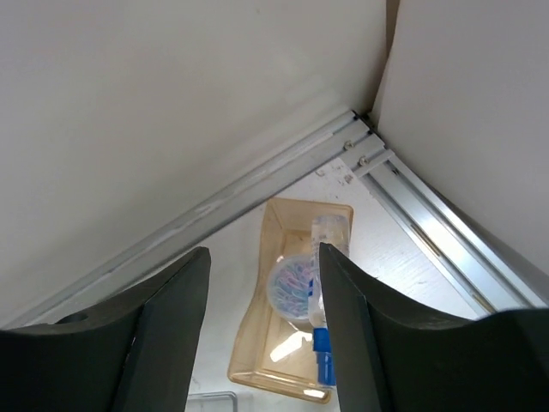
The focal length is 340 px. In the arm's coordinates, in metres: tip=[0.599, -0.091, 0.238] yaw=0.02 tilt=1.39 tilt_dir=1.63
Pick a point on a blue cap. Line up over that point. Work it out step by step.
Blue cap: pixel (321, 338)
Spot straight below the gripper: (306, 321)
Error right in the picture: about 0.014 m
Error up in the picture: about -0.019 m
Picture right, in the arm's axes = (cos(yaw), sin(yaw)) = (cos(0.02), sin(0.02)) = (1.000, 0.020)
Picture up, in the arm's axes = (-sin(yaw), cos(yaw)) = (-0.020, 1.000)
Move = error right * picture right + error up * picture up = 0.014 * (1.000, 0.020) + (-0.019) * (-0.020, 1.000) = (0.014, -0.019) m
New position = tip + move = (0.599, -0.091) + (0.014, -0.019) = (0.613, -0.110) m
Distance to move = sqrt(0.014^2 + (-0.019)^2) = 0.024 m
Lined up before moving (within 0.02 m)? 0.024 >= 0.02, so no
